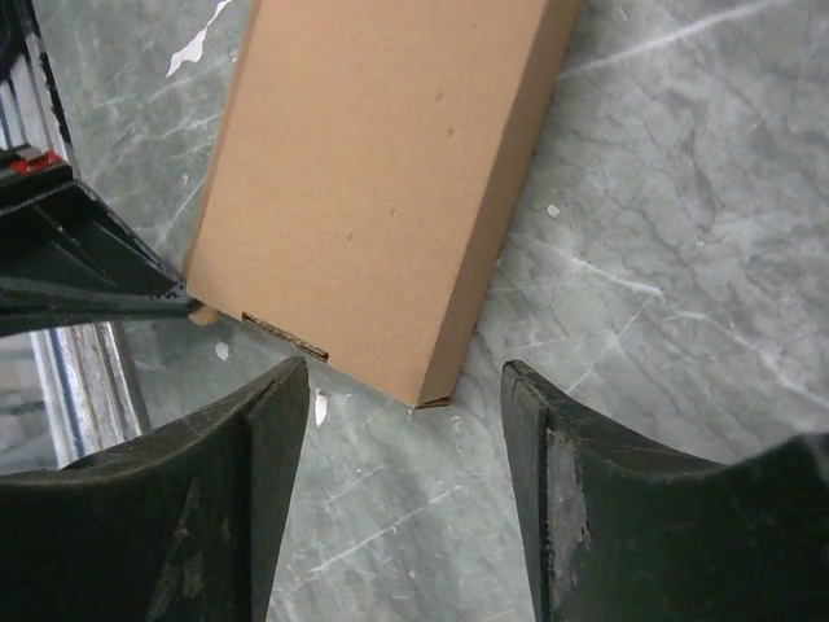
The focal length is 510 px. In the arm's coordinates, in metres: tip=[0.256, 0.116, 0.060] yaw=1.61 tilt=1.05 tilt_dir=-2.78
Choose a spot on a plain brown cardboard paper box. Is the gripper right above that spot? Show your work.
Plain brown cardboard paper box: at (381, 123)
Spot straight below the gripper: (480, 361)
Error right in the image ≈ -0.024 m
Error up in the image ≈ 0.085 m
Image right, in the arm's axes = (cos(yaw), sin(yaw)) = (cos(1.61), sin(1.61)) = (-0.039, 0.999)
Image up, in the arm's axes = (-sin(yaw), cos(yaw)) = (-0.999, -0.039)
Move = error right × image right + error up × image up = -0.024 × (-0.039, 0.999) + 0.085 × (-0.999, -0.039) = (-0.084, -0.027) m
New position = tip + move = (0.256, 0.116) + (-0.084, -0.027) = (0.172, 0.089) m
Length of the move = √((-0.084)² + (-0.027)²) = 0.088 m
Lined up (within 0.02 m)? 0.088 ≥ 0.02, so no
